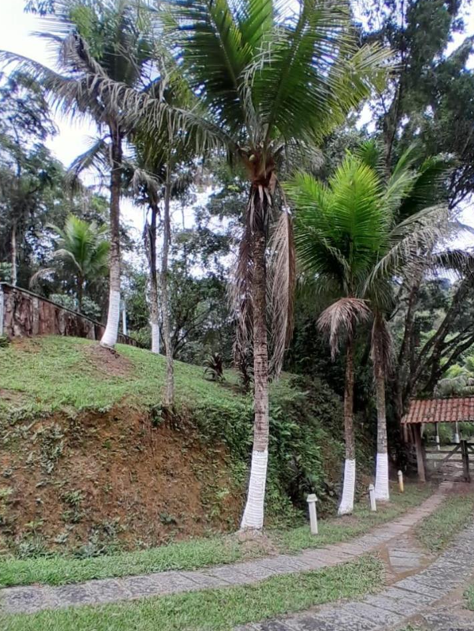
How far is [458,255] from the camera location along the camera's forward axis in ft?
30.3

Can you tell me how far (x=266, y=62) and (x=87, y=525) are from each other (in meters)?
5.73

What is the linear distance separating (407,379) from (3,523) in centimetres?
1240

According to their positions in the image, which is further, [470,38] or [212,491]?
[470,38]

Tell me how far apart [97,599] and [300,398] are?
6.92 meters

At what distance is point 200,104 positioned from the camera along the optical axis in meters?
6.05

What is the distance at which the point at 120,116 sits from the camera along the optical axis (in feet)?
26.5

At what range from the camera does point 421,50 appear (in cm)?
1233

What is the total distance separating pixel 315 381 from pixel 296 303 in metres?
3.03

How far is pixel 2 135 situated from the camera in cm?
1842

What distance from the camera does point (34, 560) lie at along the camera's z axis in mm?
4342

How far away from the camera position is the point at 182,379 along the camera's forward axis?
31.5ft

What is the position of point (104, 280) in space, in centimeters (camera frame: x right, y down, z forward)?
(-536, -137, 1863)

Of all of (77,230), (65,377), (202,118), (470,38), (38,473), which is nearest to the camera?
(38,473)

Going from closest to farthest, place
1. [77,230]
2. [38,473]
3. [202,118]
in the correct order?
[38,473], [202,118], [77,230]

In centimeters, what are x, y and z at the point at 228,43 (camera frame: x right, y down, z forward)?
(-9, -313, 548)

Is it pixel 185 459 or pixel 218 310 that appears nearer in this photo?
pixel 185 459

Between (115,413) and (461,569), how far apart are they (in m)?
4.59

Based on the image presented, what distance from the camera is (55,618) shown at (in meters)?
3.09

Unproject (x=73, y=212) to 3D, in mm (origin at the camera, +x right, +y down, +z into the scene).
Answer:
(-7239, -4501, 20662)

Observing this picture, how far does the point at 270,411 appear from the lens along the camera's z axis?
26.5 ft

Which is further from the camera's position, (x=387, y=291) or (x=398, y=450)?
(x=398, y=450)

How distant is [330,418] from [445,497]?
3209 millimetres
